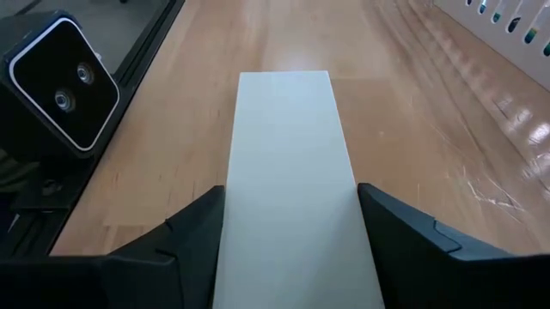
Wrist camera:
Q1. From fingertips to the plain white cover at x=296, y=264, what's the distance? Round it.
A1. 3 centimetres.

